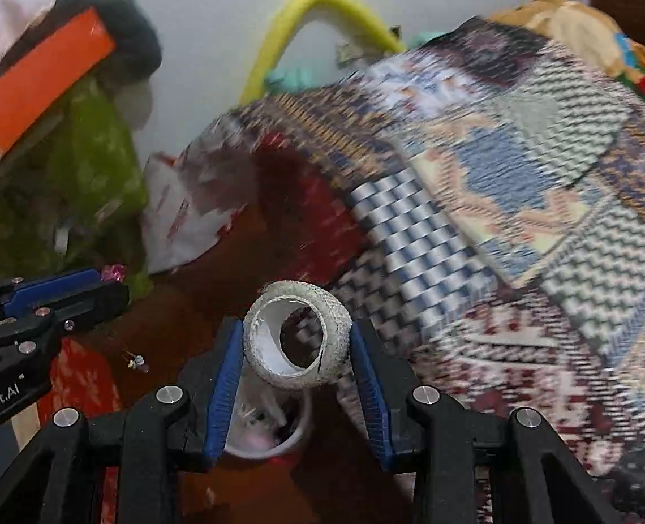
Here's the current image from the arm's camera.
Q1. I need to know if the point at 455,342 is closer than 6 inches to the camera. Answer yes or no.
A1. no

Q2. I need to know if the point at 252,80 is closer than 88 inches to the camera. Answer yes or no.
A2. yes

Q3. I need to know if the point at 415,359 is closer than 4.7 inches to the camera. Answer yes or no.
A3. no

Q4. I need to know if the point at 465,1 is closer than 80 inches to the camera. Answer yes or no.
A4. yes

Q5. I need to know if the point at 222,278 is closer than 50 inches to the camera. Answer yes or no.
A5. yes

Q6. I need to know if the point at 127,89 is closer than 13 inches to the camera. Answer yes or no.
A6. no

